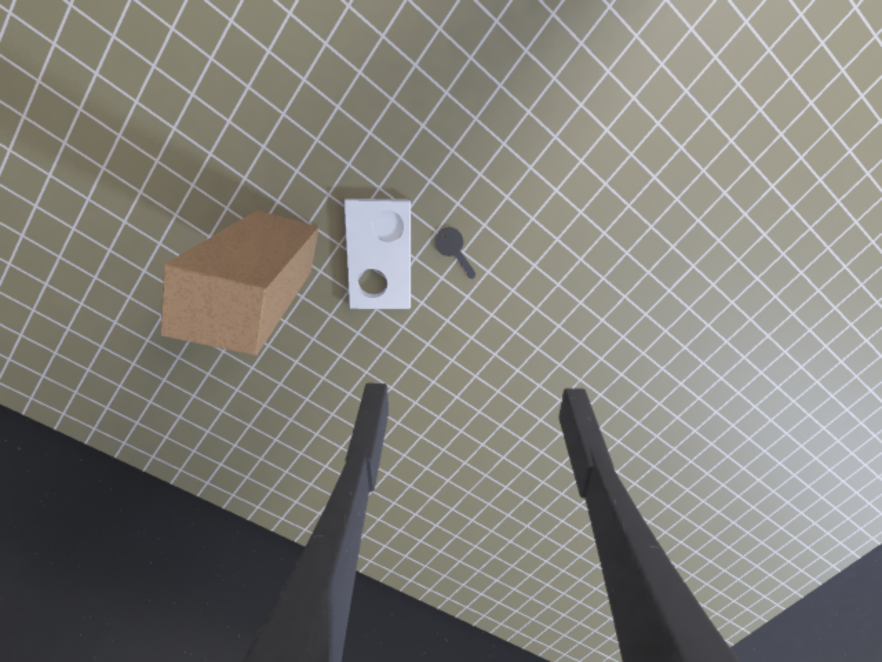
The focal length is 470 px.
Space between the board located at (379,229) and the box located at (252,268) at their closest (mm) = 25
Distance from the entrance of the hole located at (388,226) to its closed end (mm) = 4
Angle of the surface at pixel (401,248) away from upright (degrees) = 90
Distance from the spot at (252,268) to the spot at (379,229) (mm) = 155
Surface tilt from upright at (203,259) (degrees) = 0
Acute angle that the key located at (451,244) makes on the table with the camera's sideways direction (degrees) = 47
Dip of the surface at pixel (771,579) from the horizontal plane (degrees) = 0
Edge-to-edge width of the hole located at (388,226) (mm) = 28
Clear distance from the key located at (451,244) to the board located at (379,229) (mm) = 22
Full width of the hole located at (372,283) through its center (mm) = 28
